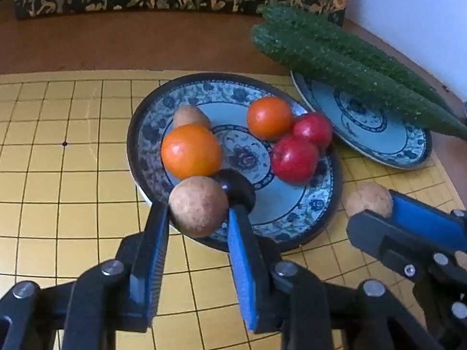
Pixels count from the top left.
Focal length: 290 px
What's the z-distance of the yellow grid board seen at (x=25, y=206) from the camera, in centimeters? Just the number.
14.9

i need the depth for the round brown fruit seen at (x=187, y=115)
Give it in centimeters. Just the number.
18.6

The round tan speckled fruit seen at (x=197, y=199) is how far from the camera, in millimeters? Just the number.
113

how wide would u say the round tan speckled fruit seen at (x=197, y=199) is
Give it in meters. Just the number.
0.024

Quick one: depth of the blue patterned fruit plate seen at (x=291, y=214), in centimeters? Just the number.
17.2

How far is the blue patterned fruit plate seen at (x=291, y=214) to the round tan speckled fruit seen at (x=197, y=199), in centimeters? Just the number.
8.7

